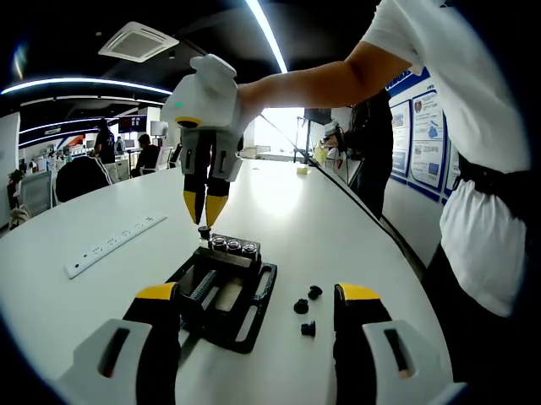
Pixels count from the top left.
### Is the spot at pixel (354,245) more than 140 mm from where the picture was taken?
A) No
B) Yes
B

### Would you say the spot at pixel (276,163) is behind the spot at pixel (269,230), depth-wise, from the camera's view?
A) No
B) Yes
B

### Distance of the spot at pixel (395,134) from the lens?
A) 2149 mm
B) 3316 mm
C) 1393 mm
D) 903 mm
A

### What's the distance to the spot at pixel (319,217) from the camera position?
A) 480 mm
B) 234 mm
A

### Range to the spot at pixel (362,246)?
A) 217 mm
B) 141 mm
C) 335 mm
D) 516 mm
C

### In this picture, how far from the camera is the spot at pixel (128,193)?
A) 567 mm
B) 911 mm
A

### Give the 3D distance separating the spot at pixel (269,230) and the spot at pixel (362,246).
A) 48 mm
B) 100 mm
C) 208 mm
C

